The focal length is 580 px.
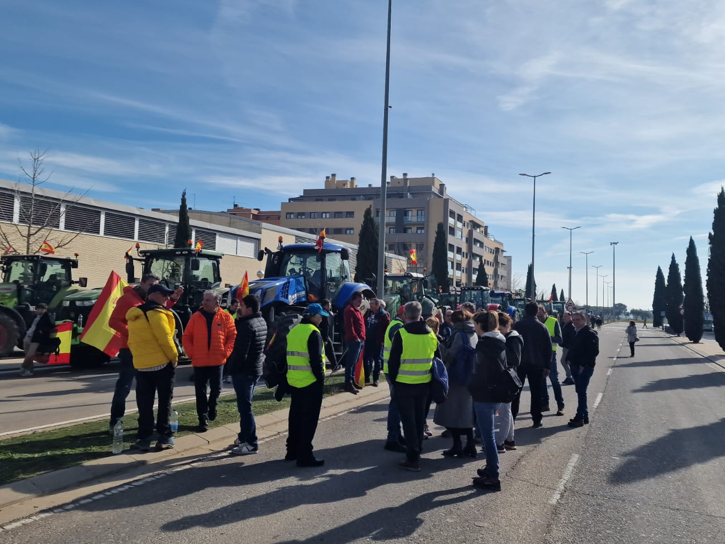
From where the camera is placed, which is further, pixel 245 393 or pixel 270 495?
pixel 245 393

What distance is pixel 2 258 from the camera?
1708 centimetres

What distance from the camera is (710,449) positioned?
8.03 m

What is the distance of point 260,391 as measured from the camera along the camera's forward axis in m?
11.9

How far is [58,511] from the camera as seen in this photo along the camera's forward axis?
5156mm

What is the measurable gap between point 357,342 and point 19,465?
6.80m

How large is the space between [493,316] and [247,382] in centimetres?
310

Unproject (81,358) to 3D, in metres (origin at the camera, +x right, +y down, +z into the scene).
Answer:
(-7.19, 2.21, 14.96)

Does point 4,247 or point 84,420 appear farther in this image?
point 4,247

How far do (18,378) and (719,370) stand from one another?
21992 mm

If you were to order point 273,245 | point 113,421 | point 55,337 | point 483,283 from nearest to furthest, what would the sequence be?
point 113,421
point 55,337
point 273,245
point 483,283

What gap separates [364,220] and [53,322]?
36717 mm

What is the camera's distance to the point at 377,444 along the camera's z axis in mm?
7914

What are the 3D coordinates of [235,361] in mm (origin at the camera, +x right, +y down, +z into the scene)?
(-1585, 1117, 7229)

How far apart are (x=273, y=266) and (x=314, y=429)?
9.20 metres

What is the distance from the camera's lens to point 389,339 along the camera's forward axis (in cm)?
790

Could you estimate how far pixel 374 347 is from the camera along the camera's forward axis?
1268 centimetres

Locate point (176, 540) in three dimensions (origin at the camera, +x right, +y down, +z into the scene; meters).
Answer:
(-1.45, 2.10, 4.54)

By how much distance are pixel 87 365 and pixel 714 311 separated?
3176cm

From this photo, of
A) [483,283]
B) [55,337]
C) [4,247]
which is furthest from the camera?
[483,283]

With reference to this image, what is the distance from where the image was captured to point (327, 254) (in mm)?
15209

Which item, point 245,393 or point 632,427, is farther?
point 632,427

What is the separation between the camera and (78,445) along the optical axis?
7005 millimetres
